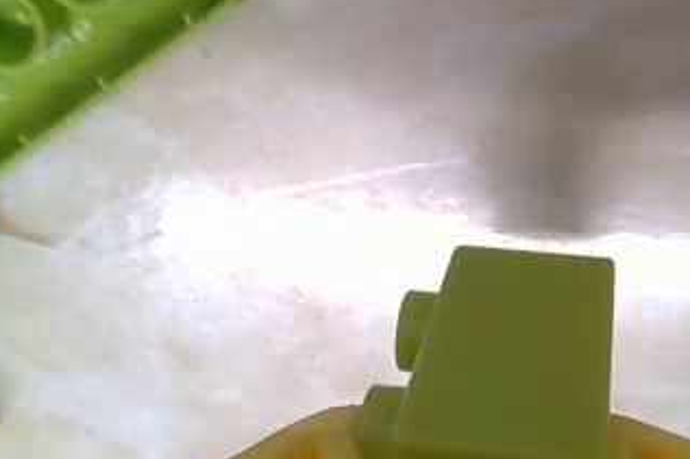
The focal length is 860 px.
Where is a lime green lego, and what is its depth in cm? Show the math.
Pixel: (501, 416)
Edges: (390, 446), (608, 453)
Size in pixels = √((608 - 390)² + (453 - 446)²) = 218 px
True size ≈ 2.0 cm
Distance from the camera = focal length · true size / size in pixels = 860 · 2.0 / 218 = 7.9 cm
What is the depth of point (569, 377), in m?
0.082
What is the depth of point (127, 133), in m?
0.131
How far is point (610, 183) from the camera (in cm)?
12.5
